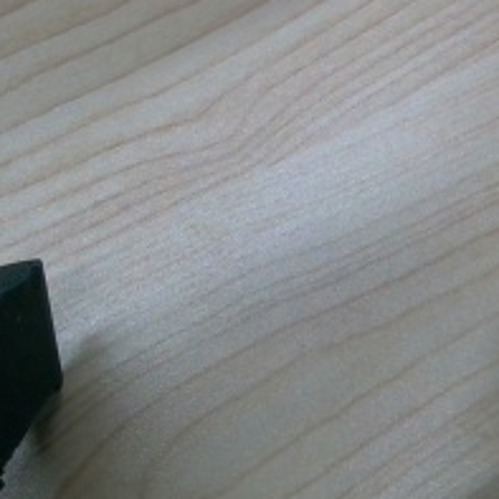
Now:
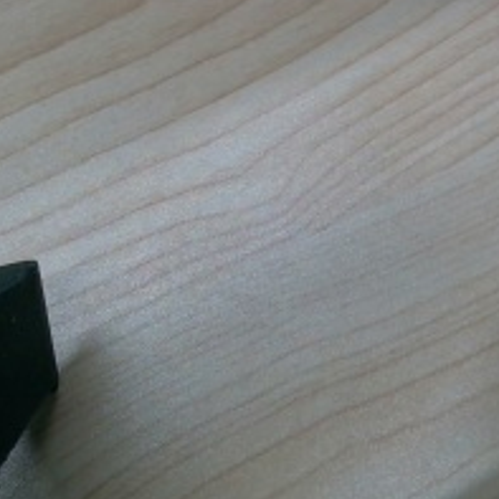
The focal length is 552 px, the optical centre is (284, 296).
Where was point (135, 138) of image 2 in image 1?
[96, 88]
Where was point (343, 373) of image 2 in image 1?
[296, 290]
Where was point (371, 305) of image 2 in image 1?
[321, 229]
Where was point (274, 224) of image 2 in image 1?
[230, 160]
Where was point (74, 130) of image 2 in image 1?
[38, 83]
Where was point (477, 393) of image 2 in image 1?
[422, 304]
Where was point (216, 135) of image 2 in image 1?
[173, 83]
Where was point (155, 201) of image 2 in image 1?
[117, 144]
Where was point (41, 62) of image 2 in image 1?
[5, 22]
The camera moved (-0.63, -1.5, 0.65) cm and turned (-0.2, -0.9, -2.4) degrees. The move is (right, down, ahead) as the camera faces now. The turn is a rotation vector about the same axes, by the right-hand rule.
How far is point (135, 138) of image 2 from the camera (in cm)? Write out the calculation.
In image 1: (96, 88)
Lens distortion: small
Corrected for the turn = (96, 88) rotated by (0.2, 0.9, 2.4) degrees = (114, 79)
Shift in y = 79 - 138 = -59 px
Pixels from centre = 79 - 296 = -217 px
Depth = (focal length * move down - pixels from centre * move ahead) / shift = (552 * (-1.5) - (-217) * 0.65) / (-59) = (-828 - (-141.05)) / (-59) = -686.95 / (-59) = 11.6 cm
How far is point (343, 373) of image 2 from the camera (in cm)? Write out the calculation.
In image 1: (296, 290)
Lens distortion: small
Corrected for the turn = (296, 290) rotated by (0.2, 0.9, 2.4) degrees = (305, 289)
Shift in y = 289 - 373 = -84 px
Pixels from centre = 289 - 296 = -7 px
Depth = (focal length * move down - pixels from centre * move ahead) / shift = (552 * (-1.5) - (-7) * 0.65) / (-84) = (-828 - (-4.55)) / (-84) = -823.45 / (-84) = 9.8 cm
